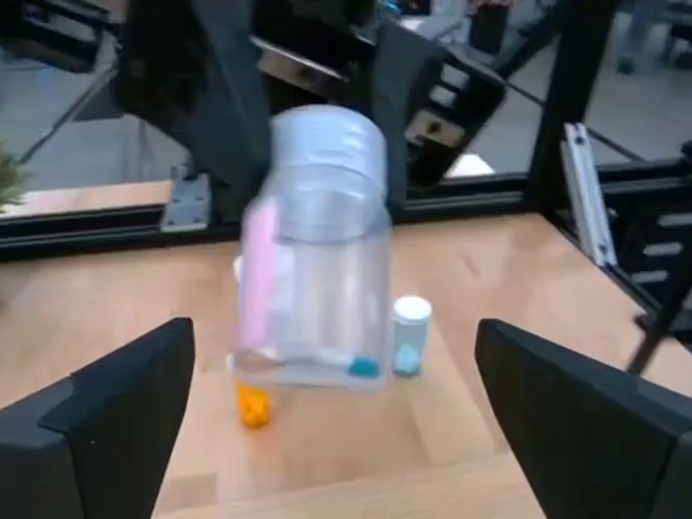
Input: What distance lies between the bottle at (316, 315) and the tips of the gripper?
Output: 20 mm
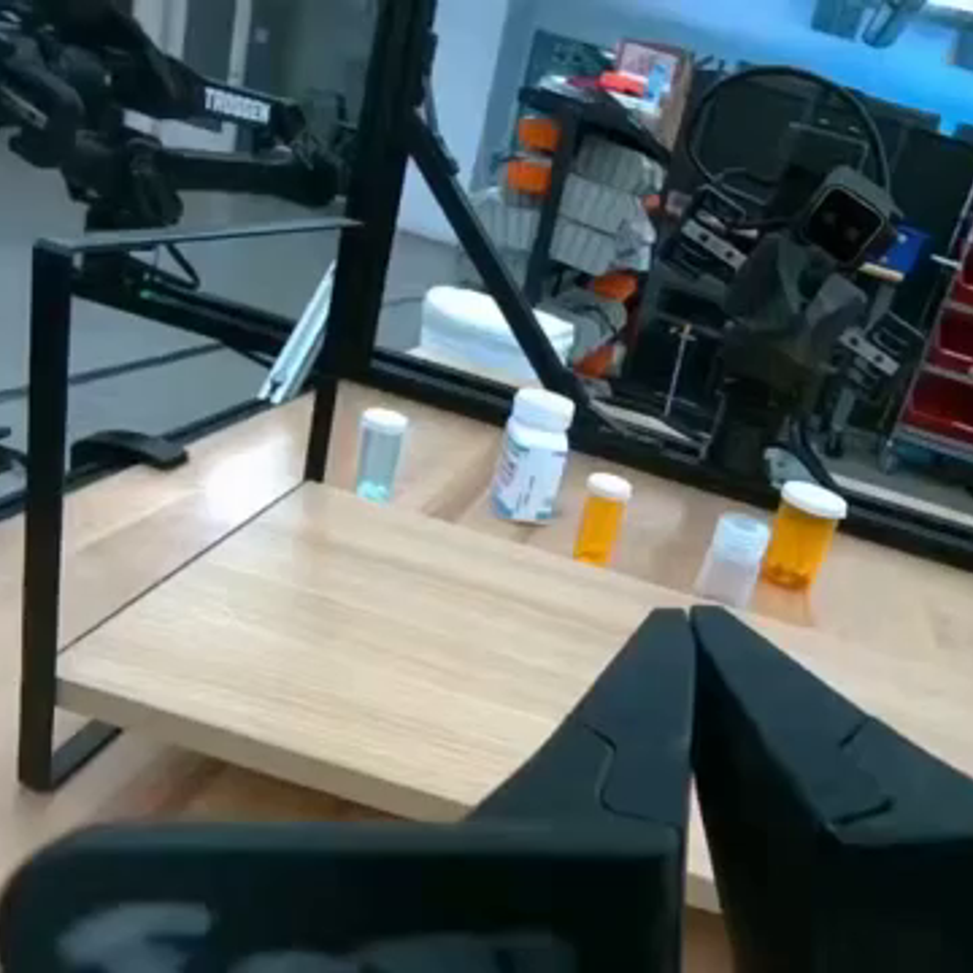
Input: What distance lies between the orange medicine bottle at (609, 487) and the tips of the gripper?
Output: 416 mm
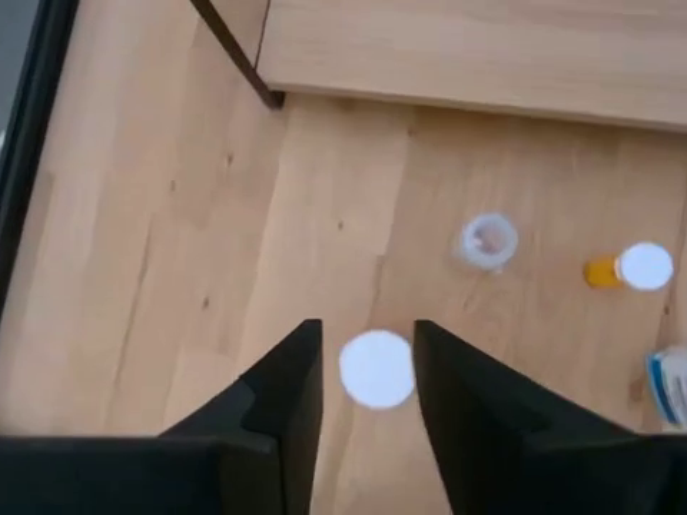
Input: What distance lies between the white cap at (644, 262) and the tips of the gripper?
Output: 220 mm
